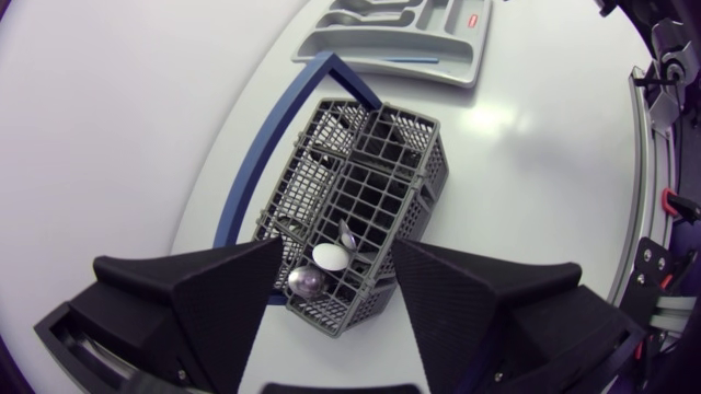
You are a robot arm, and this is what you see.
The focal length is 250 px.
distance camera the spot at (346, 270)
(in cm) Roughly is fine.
About 20 cm.
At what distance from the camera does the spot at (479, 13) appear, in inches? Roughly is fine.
About 13 in.
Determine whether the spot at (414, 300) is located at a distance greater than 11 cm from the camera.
No.
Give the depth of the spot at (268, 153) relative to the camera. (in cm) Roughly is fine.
About 16 cm.
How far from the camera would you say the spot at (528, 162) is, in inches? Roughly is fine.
About 10 in.
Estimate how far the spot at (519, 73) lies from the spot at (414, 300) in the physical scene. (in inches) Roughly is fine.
About 15 in.
